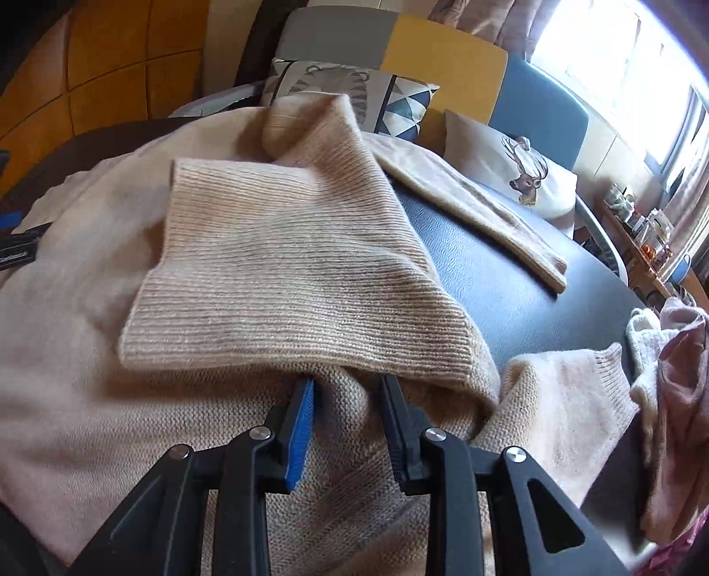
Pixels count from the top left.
For this image, determine the depth of pixel [372, 120]. Measure in centimeters. Answer in JSON.
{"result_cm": 60.7}
i need the depth for pixel [325, 452]
Measure in centimeters. Answer in JSON.
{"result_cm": 10.5}
How long would a straight line from pixel [372, 120] to pixel [448, 283] be? Measure in centimeters. Answer in JSON.
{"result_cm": 62.7}
Is it pixel [323, 492] or pixel [492, 144] that's farther from the camera? Answer in JSON.
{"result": "pixel [492, 144]"}
